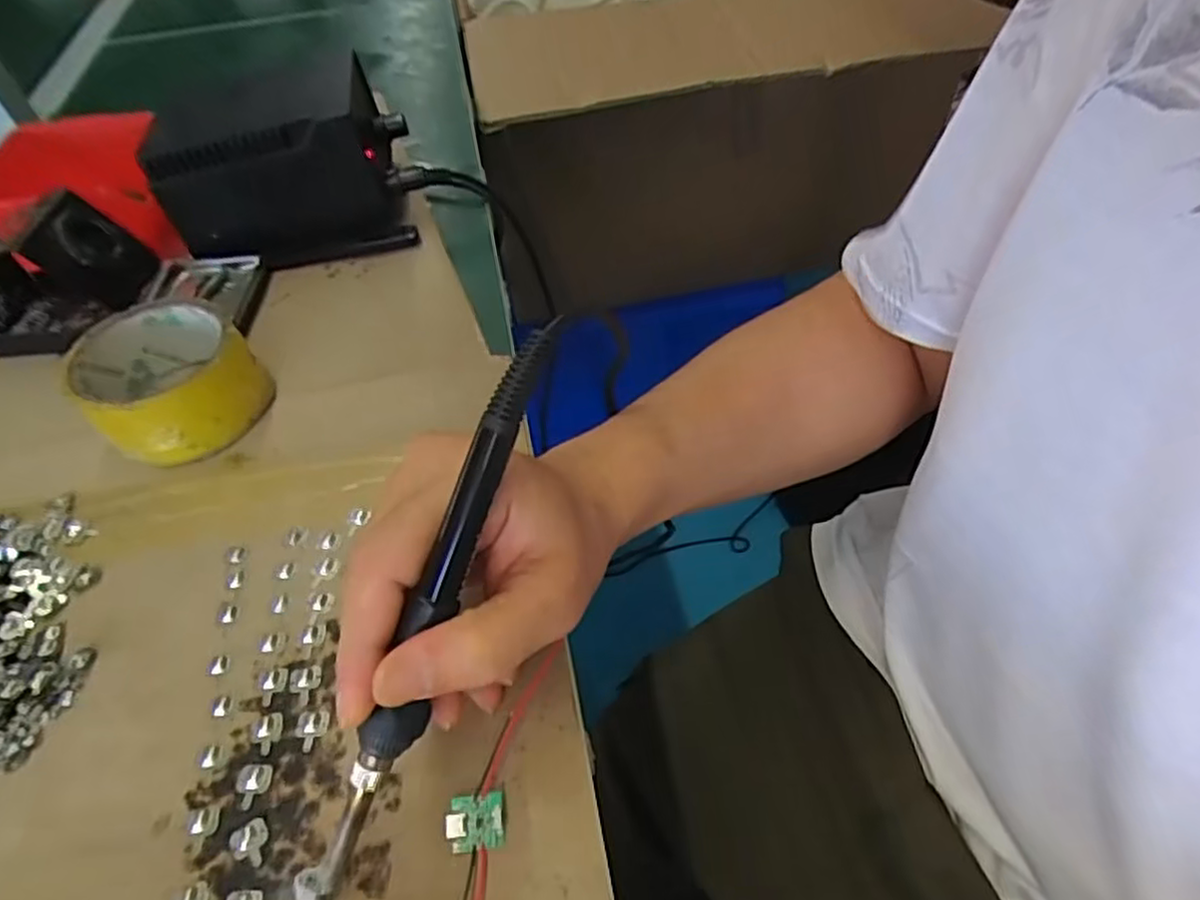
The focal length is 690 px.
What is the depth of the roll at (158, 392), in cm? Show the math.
Edge pixels: (118, 313), (218, 451)
Physical size ≈ 9.3 cm
Size in pixels = sqrt((218 - 118)^2 + (451 - 313)^2) = 170 px
Depth = focal length * physical size / size in pixels = 690 * 9.3 / 170 = 37.7 cm
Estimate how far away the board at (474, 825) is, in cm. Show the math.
Edge pixels: (470, 794), (470, 854)
Physical size ≈ 2.2 cm
Size in pixels = 854 - 794 = 60 px
Depth = focal length * physical size / size in pixels = 690 * 2.2 / 60 = 25.3 cm
